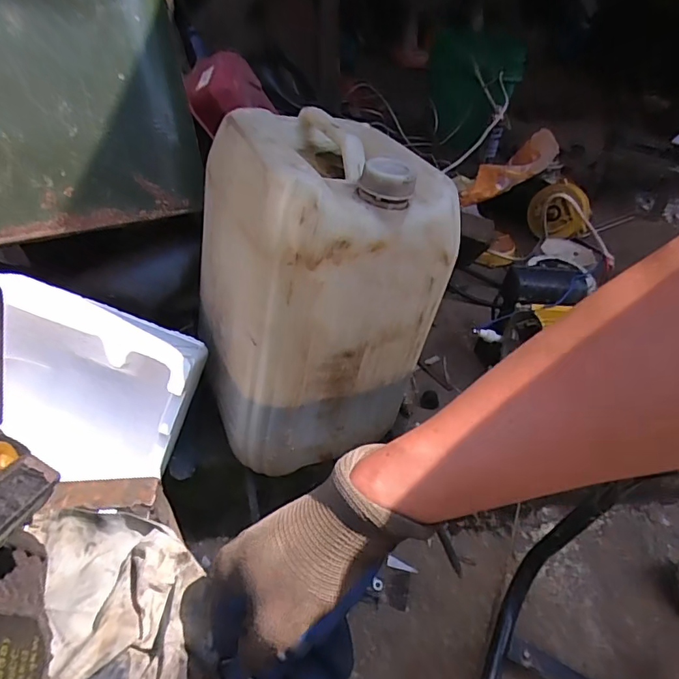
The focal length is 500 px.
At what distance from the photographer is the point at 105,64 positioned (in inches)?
22.88

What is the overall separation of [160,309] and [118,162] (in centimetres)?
19.8

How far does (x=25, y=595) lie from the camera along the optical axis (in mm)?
248

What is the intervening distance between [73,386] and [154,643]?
1.324ft

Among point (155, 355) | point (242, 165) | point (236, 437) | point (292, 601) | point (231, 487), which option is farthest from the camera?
point (231, 487)

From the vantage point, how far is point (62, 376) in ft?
1.994

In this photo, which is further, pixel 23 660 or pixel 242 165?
pixel 242 165

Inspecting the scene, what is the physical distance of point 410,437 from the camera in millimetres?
249

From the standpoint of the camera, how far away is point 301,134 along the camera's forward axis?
1.929ft

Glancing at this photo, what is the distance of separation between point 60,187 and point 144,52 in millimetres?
194

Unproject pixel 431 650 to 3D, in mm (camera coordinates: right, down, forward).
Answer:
(120, 406, 651)

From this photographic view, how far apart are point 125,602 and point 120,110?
21.25 inches

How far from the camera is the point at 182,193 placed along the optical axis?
63.1cm

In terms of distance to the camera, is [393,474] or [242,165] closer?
[393,474]

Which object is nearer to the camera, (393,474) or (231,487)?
(393,474)

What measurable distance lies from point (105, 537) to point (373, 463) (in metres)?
0.217

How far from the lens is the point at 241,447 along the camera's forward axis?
1.986ft

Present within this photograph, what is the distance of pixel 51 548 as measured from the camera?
34.2 centimetres

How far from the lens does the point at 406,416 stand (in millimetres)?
755

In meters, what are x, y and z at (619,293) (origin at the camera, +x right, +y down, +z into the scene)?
(0.123, -0.020, 0.219)

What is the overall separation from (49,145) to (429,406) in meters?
0.613

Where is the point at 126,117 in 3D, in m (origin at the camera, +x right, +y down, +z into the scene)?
(-0.257, -0.268, 0.600)

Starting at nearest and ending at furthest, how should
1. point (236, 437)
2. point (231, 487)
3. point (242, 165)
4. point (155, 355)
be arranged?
point (242, 165), point (155, 355), point (236, 437), point (231, 487)
